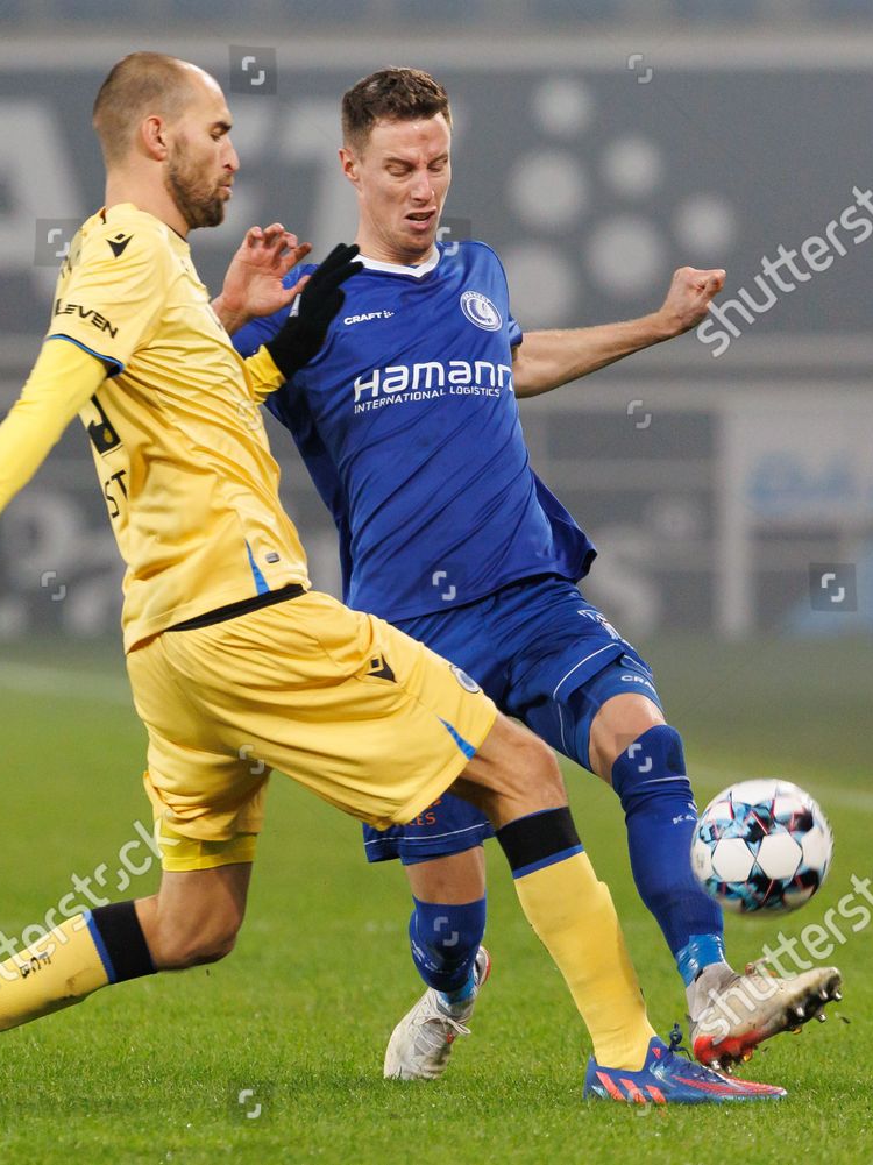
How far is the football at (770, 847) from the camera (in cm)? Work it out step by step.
Edge pixels: (690, 849), (832, 849)
Actual span: about 27.9 cm
Apparent span = 832 - 690 = 142 px
Focal length: about 4510 px
Distance = focal length * actual span / apparent span = 4510 * 27.9 / 142 = 886.1 cm
